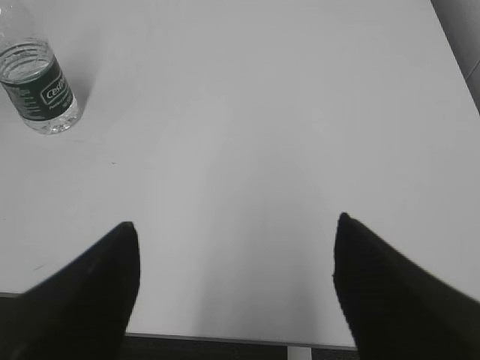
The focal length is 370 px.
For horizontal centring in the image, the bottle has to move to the right.
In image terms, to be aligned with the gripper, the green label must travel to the right.
